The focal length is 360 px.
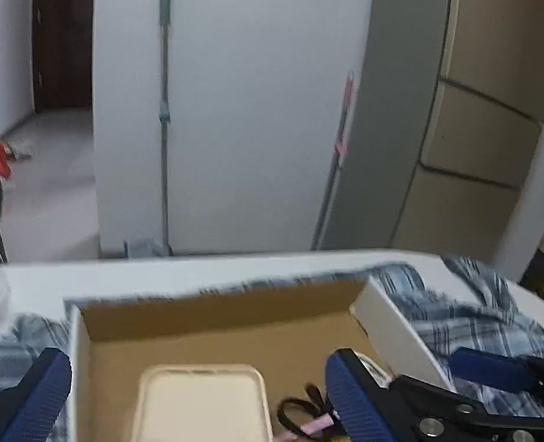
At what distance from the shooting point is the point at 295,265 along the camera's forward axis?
38.7 cm

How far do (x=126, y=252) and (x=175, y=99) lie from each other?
0.662 metres

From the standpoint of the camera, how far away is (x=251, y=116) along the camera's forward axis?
1.257 meters

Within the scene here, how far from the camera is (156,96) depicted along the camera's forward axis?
3.723 feet

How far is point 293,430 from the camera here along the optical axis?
0.198 metres

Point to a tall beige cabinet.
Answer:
[485,64]

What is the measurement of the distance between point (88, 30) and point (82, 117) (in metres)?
0.955

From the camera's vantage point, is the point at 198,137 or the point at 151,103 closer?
the point at 151,103

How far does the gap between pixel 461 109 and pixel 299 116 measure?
0.611 metres

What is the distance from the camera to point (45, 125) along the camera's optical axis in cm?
291.5

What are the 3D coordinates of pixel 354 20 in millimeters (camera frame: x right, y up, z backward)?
(336, 732, -1158)

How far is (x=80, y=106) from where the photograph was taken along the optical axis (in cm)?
332.9

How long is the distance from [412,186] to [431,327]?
75.8 centimetres

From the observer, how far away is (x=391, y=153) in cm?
110.2

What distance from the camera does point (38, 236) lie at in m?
1.512

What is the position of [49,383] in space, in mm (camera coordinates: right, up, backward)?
(-63, -47, -82)

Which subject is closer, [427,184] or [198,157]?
[427,184]

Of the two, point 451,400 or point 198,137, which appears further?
point 198,137
